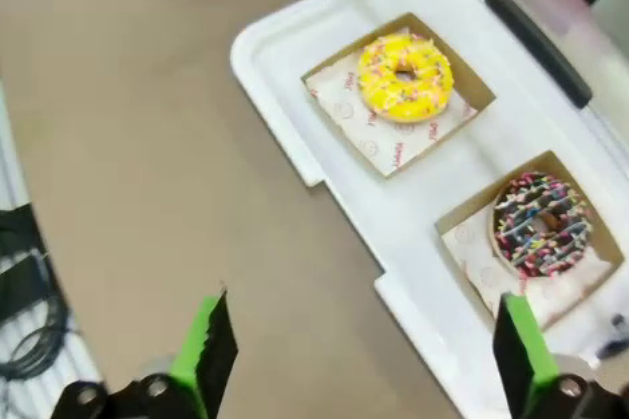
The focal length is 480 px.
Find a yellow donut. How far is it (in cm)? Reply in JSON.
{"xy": [420, 98], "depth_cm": 44.1}
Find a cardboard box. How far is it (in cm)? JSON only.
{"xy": [370, 134], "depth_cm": 45.8}
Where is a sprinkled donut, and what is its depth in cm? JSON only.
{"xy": [538, 216], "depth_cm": 40.6}
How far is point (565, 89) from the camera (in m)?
0.270
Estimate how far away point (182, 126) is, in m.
0.457
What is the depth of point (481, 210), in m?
0.428
